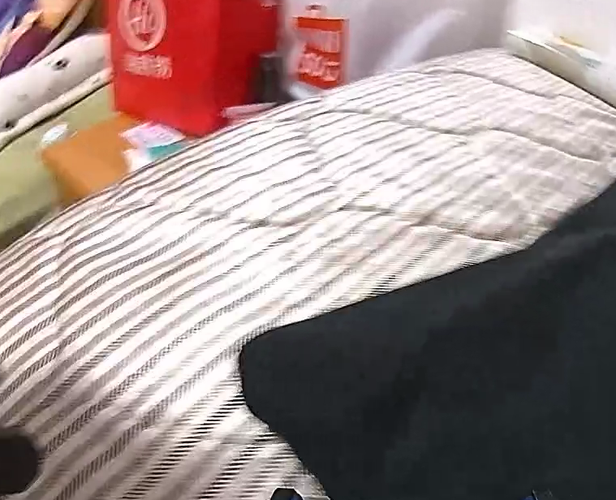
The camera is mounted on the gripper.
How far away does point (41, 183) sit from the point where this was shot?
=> Roughly 26.4 inches from the viewpoint.
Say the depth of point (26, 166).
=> Maybe 27.8 inches.
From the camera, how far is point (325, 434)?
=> 6.4 inches or so.
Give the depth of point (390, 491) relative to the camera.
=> Somewhere near 5.9 inches.
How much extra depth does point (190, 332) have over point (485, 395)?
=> Point (190, 332) sits 1.5 inches further back.
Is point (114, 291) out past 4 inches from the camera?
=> Yes.
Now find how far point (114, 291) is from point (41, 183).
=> Somewhere around 21.9 inches.
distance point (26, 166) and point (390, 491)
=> My estimate is 30.2 inches.
